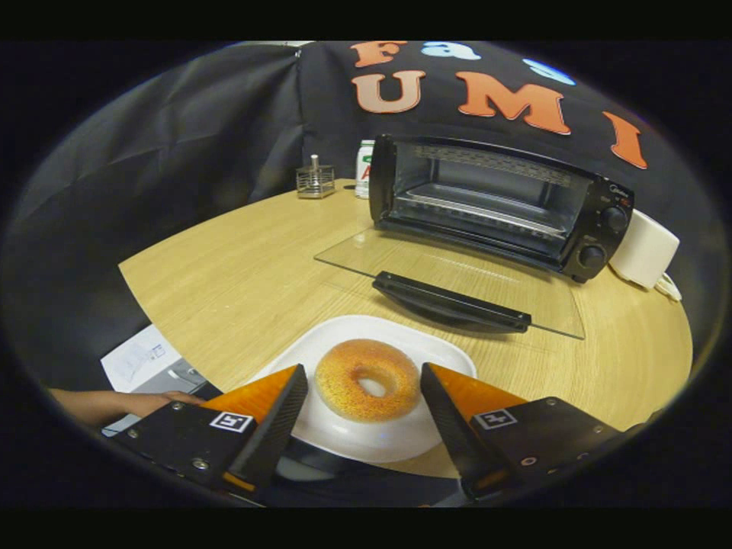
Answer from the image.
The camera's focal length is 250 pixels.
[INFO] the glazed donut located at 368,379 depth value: 149 mm
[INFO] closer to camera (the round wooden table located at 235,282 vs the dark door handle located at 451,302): the dark door handle
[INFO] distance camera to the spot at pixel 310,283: 279 mm
